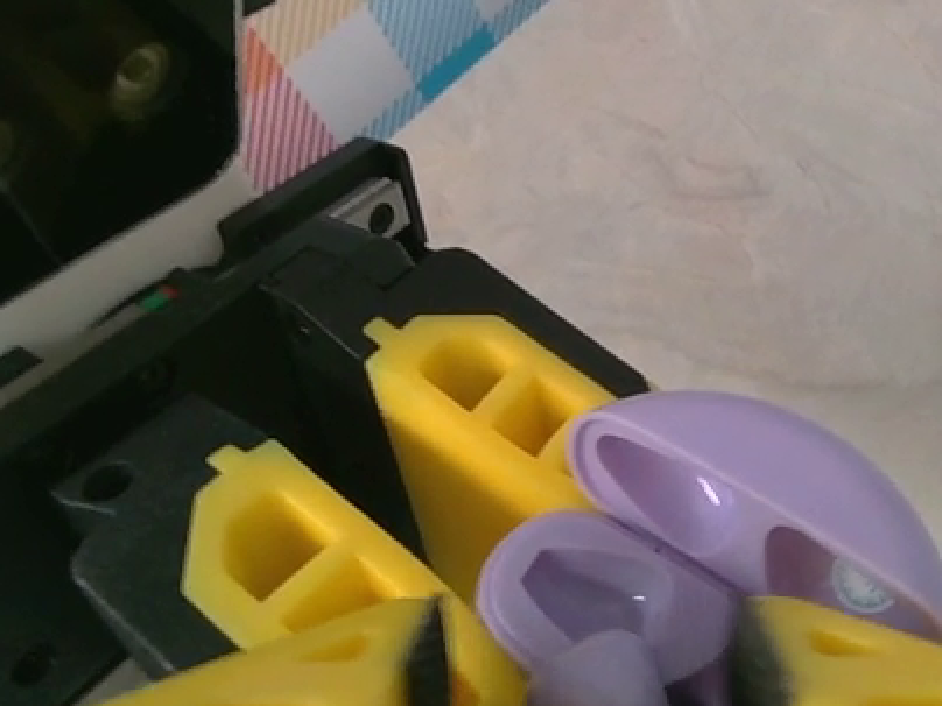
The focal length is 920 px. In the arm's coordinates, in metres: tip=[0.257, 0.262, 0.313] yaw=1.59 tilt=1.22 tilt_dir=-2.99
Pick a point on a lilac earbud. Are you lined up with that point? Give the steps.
Lilac earbud: pixel (595, 700)
Spot straight below the gripper: (589, 650)
Error right in the image: about 0.000 m
Error up in the image: about -0.005 m
Image right, in the arm's axes = (cos(yaw), sin(yaw)) = (cos(1.59), sin(1.59)) = (-0.019, 1.000)
Image up, in the arm's axes = (-sin(yaw), cos(yaw)) = (-1.000, -0.019)
Move = error right * image right + error up * image up = 0.000 * (-0.019, 1.000) + (-0.005) * (-1.000, -0.019) = (0.005, 0.000) m
Goal = tip + move = (0.257, 0.262) + (0.005, 0.000) = (0.262, 0.262) m
Distance to move = sqrt(0.005^2 + 0.000^2) = 0.005 m
Lined up (within 0.02 m)? 0.005 < 0.02, so yes
